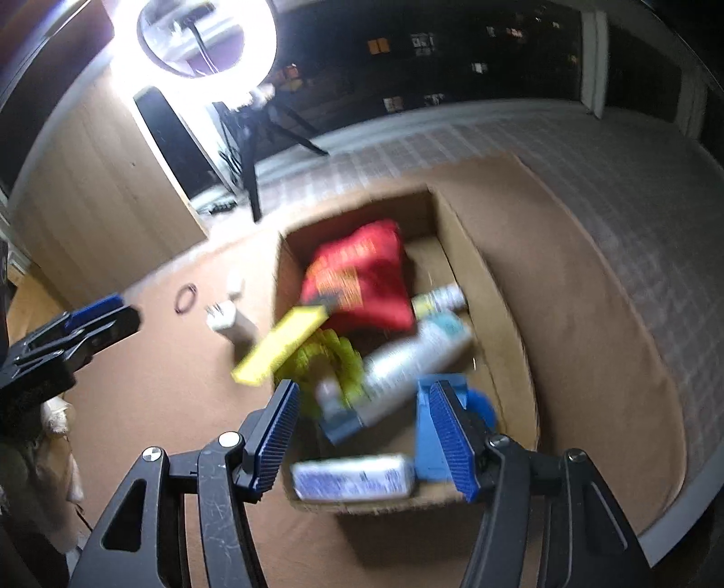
pixel of the yellow card - column 281, row 344
